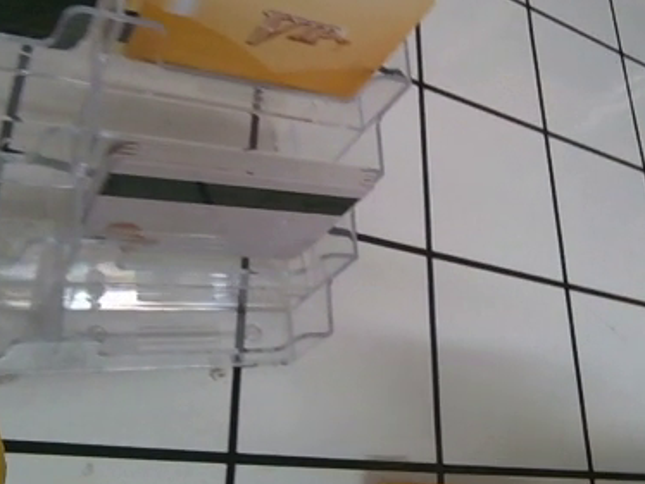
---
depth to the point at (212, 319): 27.0 cm.
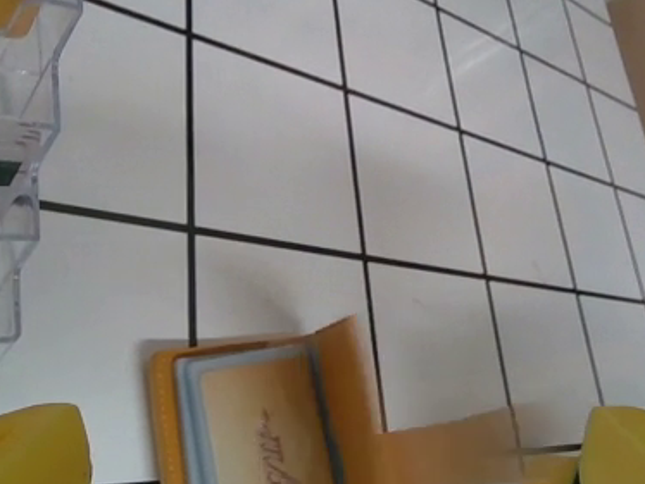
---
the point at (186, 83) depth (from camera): 31.2 cm.
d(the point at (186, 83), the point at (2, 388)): 15.4 cm.
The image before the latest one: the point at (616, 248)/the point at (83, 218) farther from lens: The point at (616, 248).
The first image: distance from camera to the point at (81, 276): 24.7 cm.
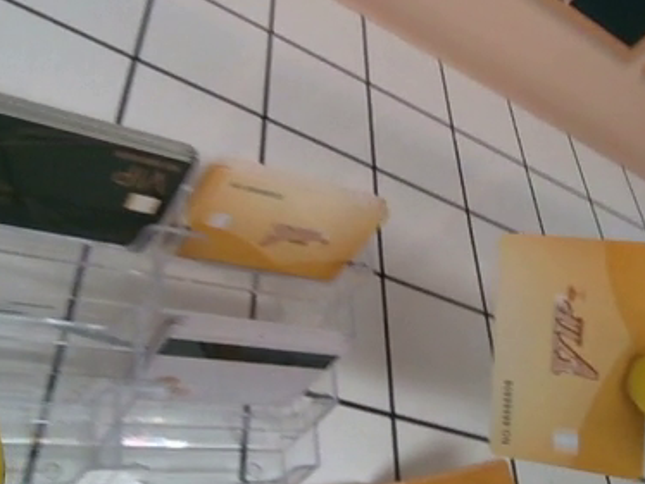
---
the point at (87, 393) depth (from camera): 31.8 cm.
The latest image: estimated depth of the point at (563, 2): 67.1 cm.
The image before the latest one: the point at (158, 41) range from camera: 30.8 cm.
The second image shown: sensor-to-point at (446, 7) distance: 48.2 cm.
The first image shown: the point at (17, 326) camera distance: 23.3 cm.
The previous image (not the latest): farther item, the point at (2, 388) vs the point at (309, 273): The point at (309, 273).
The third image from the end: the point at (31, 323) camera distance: 23.5 cm.
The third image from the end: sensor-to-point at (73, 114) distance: 26.4 cm.
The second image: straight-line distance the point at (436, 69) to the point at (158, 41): 21.0 cm.
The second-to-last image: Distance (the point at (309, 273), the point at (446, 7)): 26.0 cm.
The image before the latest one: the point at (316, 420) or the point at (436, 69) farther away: The point at (436, 69).
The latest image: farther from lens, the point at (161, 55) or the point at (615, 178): The point at (615, 178).
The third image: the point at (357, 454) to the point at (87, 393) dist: 15.4 cm.
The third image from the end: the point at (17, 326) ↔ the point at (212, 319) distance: 7.1 cm.
